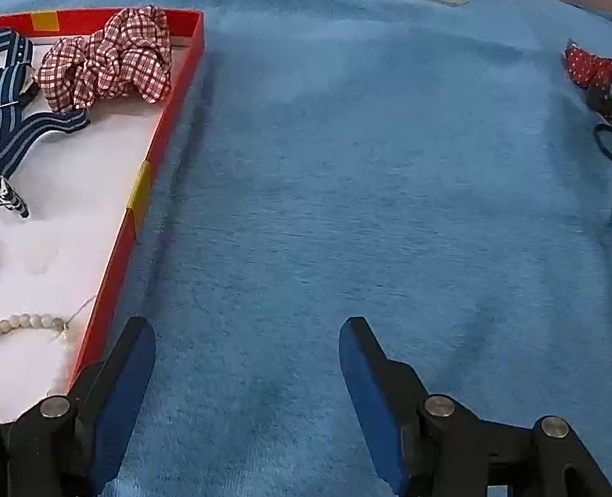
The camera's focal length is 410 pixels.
1. What depth does the camera see pixel [484, 119] at?
Looks like 25.5 centimeters.
2. Please compare pixel [226, 419] and pixel [160, 39] and say which is nearer to the camera.
The nearer one is pixel [226, 419].
3. Find the distance between the tray at [146, 180] and the camera.
The camera is 17.0 centimeters from the tray at [146, 180].
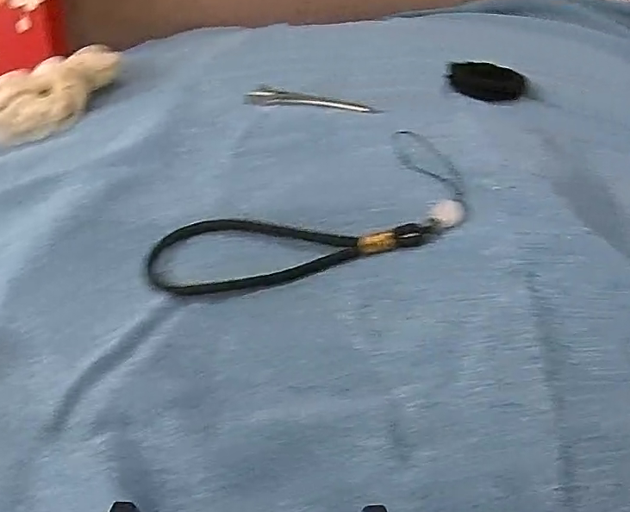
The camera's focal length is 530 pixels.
4. What depth does the camera see the cream scrunchie at [46, 90] at?
Looks like 36.4 centimeters.
5. Please compare pixel [155, 261] and the metal hair clip at [308, 99] and say which is nearer to the camera.
The nearer one is pixel [155, 261].
6. Find the distance between pixel [393, 359] and the camera.
The camera is 18.5 centimeters from pixel [393, 359].
